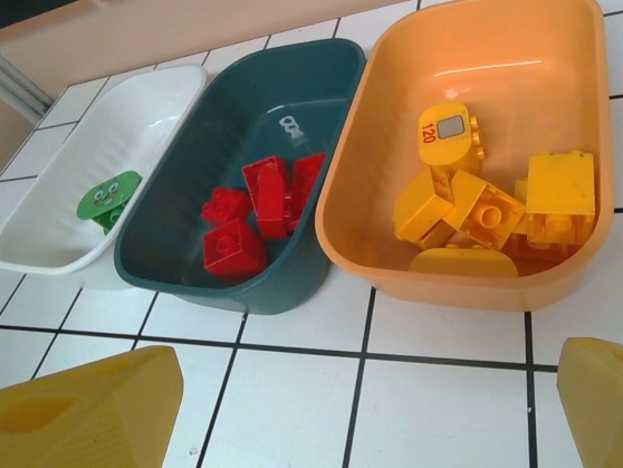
[request] To end up at the orange tray at [502, 55], should the teal tray at [257, 99] be nudged left or right?
[reply] right
[request] Suppose the gripper extends 700 millimeters forward. Do the fingertips end up beyond the point level with the teal tray at [257, 99]? Write 1 for yes and 0 for no.
[reply] 1
